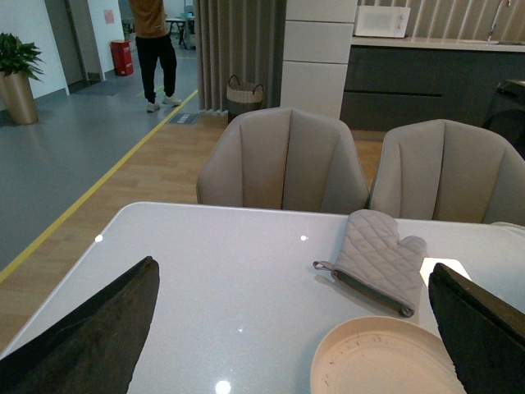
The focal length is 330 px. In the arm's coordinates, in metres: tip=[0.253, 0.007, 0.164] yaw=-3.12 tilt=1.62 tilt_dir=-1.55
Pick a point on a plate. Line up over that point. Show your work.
Plate: pixel (329, 369)
Going straight down, the gripper lands: below the picture
Offset right in the picture ~ 0.089 m
Offset up in the picture ~ 0.196 m
Picture right, in the arm's axes = (cos(yaw), sin(yaw)) = (cos(-3.12), sin(-3.12)) = (-1.000, -0.022)
Picture up, in the arm's axes = (-sin(yaw), cos(yaw)) = (0.022, -1.000)
Move = offset right * picture right + offset up * picture up = 0.089 * (-1.000, -0.022) + 0.196 * (0.022, -1.000) = (-0.085, -0.198) m
Target = tip + move = (0.253, 0.007) + (-0.085, -0.198) = (0.168, -0.191) m
Length of the move = sqrt((-0.085)**2 + (-0.198)**2) = 0.215 m
Lined up to begin with (within 0.02 m)? 0.215 >= 0.02, so no
